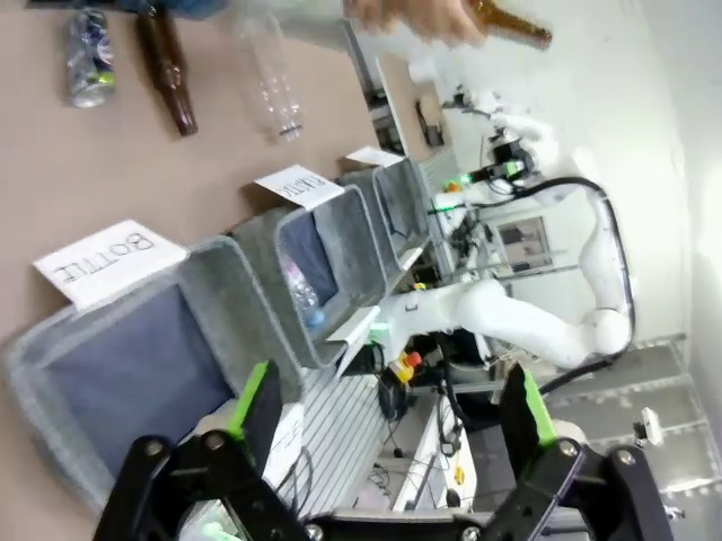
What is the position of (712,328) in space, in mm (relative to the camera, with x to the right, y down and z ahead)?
(2957, 439, 2510)

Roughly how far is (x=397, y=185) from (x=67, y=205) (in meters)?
0.836

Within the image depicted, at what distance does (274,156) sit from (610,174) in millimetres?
3288

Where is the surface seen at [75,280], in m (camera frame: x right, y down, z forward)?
(-0.252, 0.003, 0.298)

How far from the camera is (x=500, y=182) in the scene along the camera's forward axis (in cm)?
90.5

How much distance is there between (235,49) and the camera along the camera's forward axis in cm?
62.0

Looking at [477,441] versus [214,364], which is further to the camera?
[477,441]

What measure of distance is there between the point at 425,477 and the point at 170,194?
104.7cm

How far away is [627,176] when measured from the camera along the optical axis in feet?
9.538

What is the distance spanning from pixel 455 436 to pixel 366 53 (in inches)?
126.47

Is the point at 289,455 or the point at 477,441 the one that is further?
the point at 477,441

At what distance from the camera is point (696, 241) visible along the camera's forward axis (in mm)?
2666

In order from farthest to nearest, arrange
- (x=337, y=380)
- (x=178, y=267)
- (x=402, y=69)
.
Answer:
(x=402, y=69) > (x=337, y=380) > (x=178, y=267)

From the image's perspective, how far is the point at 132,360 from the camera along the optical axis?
397 millimetres

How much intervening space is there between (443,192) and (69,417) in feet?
7.391

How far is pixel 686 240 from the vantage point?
9.411 ft

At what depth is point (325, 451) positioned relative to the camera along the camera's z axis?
2.972 feet

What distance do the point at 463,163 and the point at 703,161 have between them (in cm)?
203.4

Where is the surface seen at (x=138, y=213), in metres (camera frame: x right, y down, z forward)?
(-0.265, -0.075, 0.433)

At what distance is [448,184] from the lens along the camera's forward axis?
239.4cm

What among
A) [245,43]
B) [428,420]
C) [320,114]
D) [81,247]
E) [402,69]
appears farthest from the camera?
[402,69]

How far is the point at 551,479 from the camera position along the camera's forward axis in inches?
3.34

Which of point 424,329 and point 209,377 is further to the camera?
point 424,329
